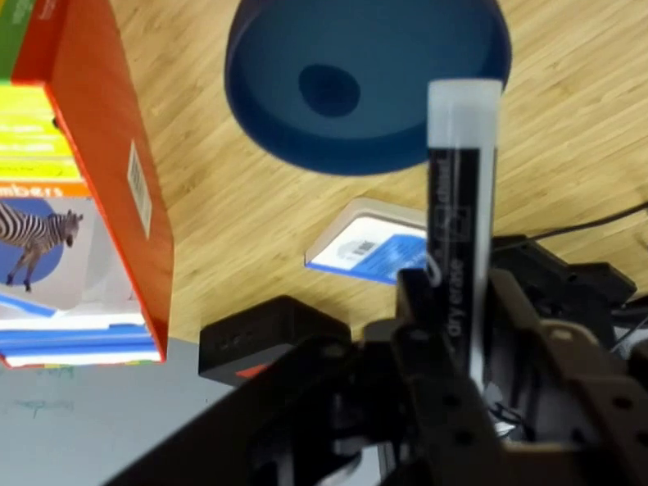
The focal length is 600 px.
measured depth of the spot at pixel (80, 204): 381 millimetres
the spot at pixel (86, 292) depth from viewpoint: 369 millimetres
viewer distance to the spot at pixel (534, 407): 124 millimetres
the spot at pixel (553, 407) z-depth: 110 millimetres
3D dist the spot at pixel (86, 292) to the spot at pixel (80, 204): 56 millimetres
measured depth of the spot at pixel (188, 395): 1307 millimetres
